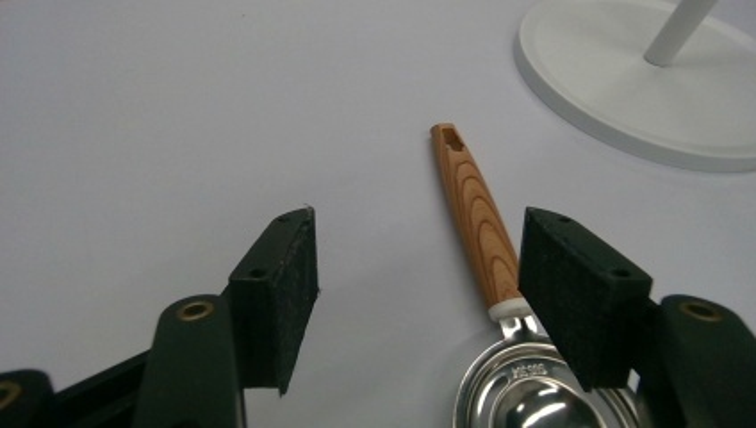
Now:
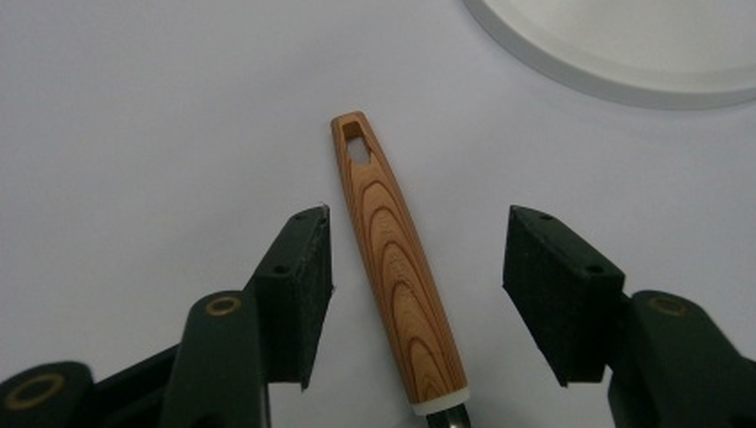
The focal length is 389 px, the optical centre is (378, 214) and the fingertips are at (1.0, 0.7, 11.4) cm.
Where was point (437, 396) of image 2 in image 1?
[511, 298]
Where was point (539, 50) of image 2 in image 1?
[580, 111]
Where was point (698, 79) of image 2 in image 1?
[691, 146]
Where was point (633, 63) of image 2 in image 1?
[646, 129]
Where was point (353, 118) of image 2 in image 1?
[449, 126]
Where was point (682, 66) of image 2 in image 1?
[680, 138]
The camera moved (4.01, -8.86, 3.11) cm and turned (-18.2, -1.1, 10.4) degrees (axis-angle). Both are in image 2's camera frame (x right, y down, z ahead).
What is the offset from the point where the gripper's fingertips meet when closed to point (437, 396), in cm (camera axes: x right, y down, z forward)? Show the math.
Same point in image 1: (511, 298)
Lens distortion: small
Corrected for the turn = (511, 298) rotated by (18.2, 1.1, -10.4) degrees = (520, 148)
Parallax in y = 148 − 396 = -248 px
Pixels from centre = 148 − 214 = -66 px
Depth = (focal length × move down − pixels from centre × move ahead) ÷ parallax = (389 × (-8.86) − (-66) × 3.11) ÷ (-248) = (-3446.54 − (-205.26)) ÷ (-248) = -3241.28 ÷ (-248) = 13.1 cm
Right of the camera = (x − centre x) × depth ÷ focal length = (437 − 378) × 13.1 ÷ 389 = 2.0 cm
Down from the camera = (y − centre y) × depth ÷ focal length = (396 − 214) × 13.1 ÷ 389 = 6.1 cm
Offset = (right, down, depth) − fingertips = (2.0, 6.1, 13.1) − (1.0, 0.7, 11.4) = (1.0, 5.4, 1.7) cm
Between the fingers? no
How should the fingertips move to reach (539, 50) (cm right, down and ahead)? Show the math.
Same point in image 1: (580, 111)
Lens distortion: small
Corrected for the turn = (580, 111) rotated by (18.2, 1.1, -10.4) degrees = (587, -86)
Parallax in y = -86 − 50 = -136 px
Pixels from centre = -86 − 214 = -300 px
Depth = (focal length × move down − pixels from centre × move ahead) ÷ parallax = (389 × (-8.86) − (-300) × 3.11) ÷ (-136) = (-3446.54 − (-933)) ÷ (-136) = -2513.54 ÷ (-136) = 18.5 cm
Right of the camera = (x − centre x) × depth ÷ focal length = (539 − 378) × 18.5 ÷ 389 = 7.7 cm
Down from the camera = (y − centre y) × depth ÷ focal length = (50 − 214) × 18.5 ÷ 389 = -7.8 cm
Offset = (right, down, depth) − fingertips = (7.7, -7.8, 18.5) − (1.0, 0.7, 11.4) = (6.7, -8.5, 7.1) cm
Between the fingers? no
